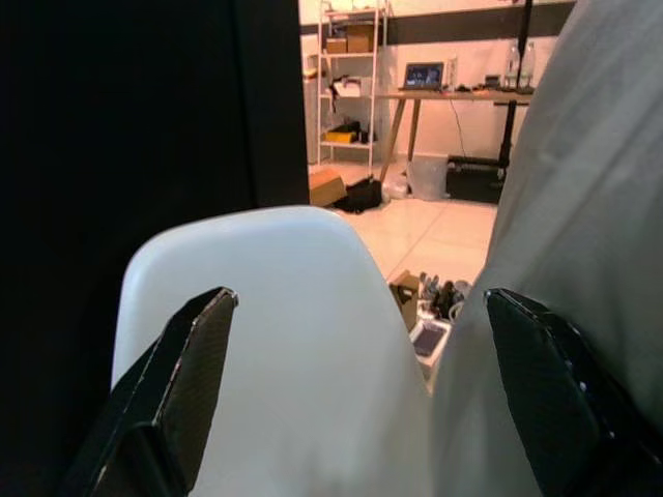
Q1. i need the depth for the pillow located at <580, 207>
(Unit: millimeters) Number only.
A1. 95

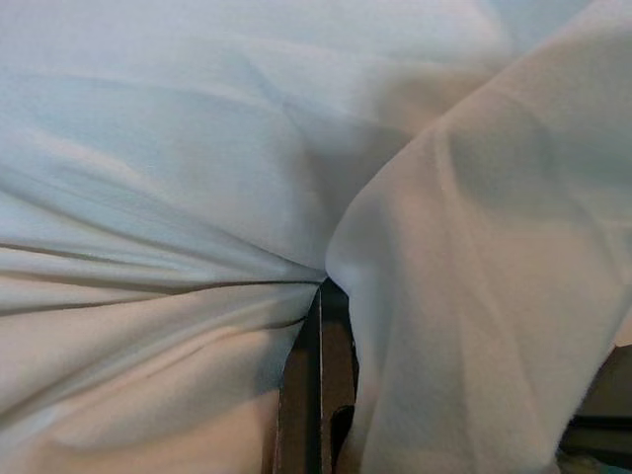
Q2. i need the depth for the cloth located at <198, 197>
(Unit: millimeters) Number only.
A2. 81

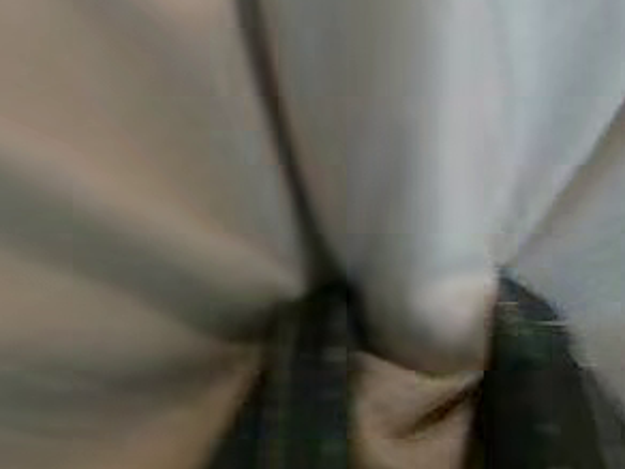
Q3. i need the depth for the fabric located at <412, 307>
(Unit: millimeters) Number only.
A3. 90

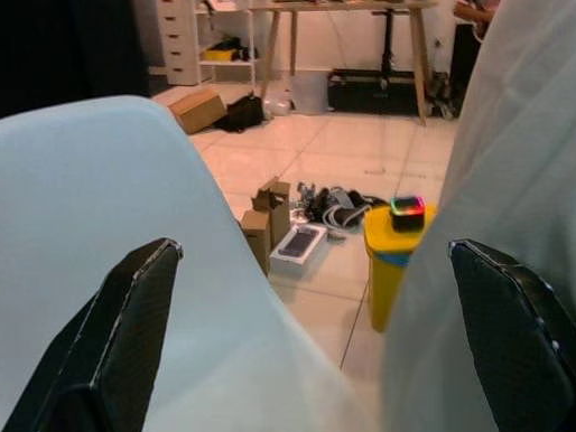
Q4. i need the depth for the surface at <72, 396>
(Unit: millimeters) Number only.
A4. 68

